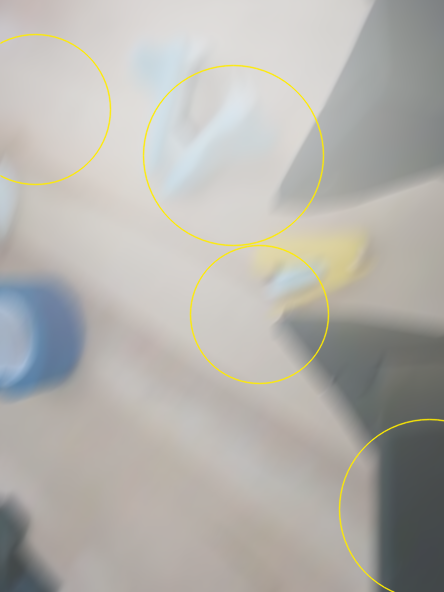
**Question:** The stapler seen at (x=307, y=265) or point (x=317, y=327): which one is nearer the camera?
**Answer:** point (x=317, y=327)

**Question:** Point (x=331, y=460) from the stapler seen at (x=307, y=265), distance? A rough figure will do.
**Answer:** 3 inches

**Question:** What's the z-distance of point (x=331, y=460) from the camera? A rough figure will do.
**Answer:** 6 inches

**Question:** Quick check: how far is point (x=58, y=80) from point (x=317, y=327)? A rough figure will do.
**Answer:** 8 inches

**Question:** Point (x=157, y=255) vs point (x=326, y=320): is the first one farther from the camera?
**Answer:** yep

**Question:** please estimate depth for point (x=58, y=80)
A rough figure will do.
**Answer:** 8 inches

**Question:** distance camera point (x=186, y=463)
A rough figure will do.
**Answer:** 7 inches

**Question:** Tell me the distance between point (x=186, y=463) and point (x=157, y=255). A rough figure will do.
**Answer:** 4 inches

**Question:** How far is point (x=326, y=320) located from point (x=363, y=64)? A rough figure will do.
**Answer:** 2 inches

